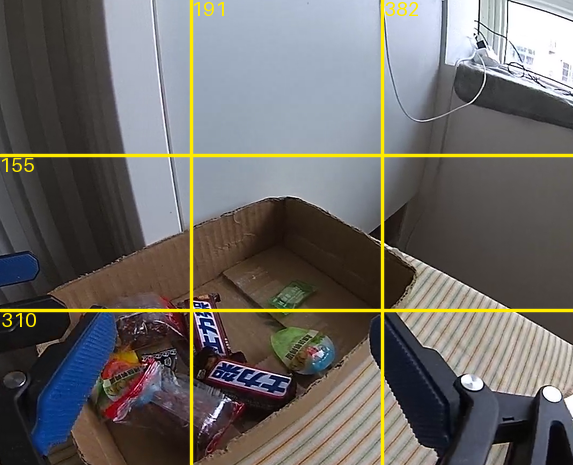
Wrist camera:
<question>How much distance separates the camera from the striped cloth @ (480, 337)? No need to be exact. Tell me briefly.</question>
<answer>Somewhere near 10 in.</answer>
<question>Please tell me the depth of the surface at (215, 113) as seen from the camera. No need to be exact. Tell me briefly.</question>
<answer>Maybe 10 in.</answer>
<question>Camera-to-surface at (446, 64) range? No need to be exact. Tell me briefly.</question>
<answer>Approximately 23 in.</answer>
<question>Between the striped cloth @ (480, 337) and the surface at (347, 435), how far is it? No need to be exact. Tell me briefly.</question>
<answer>It comes to 6 in.</answer>
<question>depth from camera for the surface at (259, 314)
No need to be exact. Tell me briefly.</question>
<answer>The camera is 11 in from the surface at (259, 314).</answer>
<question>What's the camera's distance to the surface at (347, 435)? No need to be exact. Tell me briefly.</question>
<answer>The depth is 8 in.</answer>
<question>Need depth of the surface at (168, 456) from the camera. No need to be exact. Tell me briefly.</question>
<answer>It's about 7 in away.</answer>
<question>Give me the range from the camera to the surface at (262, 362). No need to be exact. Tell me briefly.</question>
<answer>The surface at (262, 362) sits about 9 in away.</answer>
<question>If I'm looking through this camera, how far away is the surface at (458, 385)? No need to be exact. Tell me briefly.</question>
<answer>3 in from the camera.</answer>
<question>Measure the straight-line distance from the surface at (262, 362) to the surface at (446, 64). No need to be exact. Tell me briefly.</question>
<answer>About 26 in.</answer>
